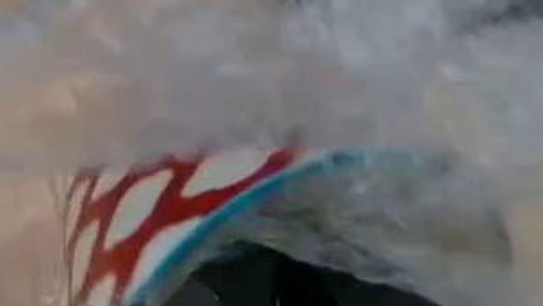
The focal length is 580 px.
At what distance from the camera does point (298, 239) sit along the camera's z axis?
0.292 ft

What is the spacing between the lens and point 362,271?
7.9 centimetres

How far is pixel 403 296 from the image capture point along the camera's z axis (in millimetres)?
71

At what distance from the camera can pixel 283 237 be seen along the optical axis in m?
0.090
